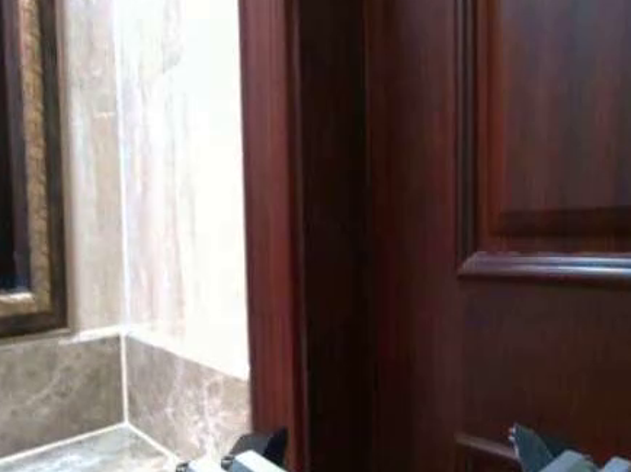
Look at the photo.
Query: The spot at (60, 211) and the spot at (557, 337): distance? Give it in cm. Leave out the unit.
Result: 69.5
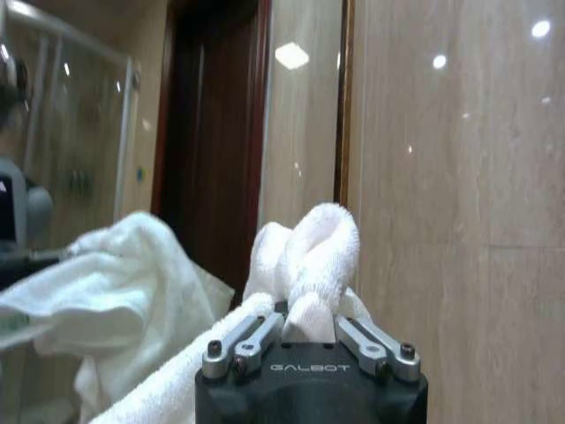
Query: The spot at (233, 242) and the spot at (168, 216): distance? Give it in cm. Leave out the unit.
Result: 55.6
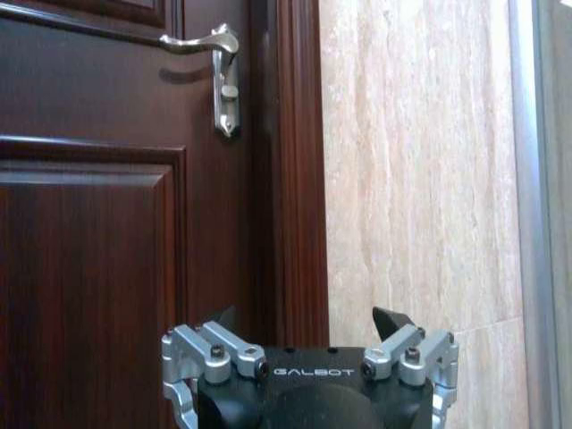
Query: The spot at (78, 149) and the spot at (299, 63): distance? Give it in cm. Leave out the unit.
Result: 34.0
